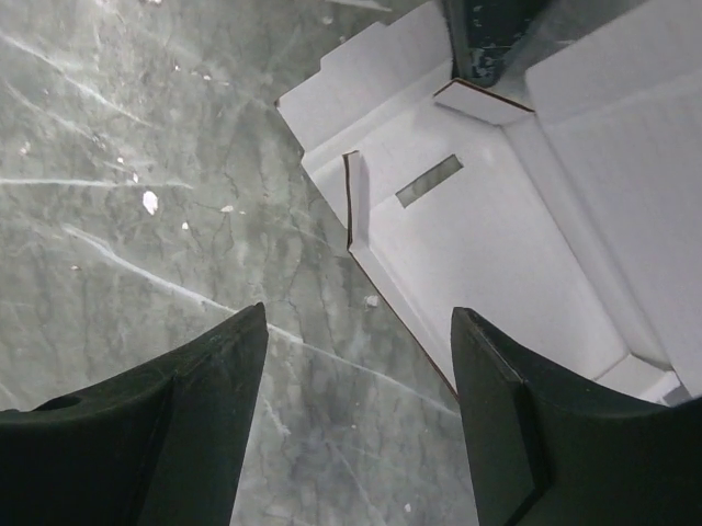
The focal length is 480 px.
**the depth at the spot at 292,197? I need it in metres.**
around 0.19 m

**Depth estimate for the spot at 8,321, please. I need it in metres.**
around 0.19 m

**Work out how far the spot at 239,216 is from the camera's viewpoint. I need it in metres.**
around 0.19 m

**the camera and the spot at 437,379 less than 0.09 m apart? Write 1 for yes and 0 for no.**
0

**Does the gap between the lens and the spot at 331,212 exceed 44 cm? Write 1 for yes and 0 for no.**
0

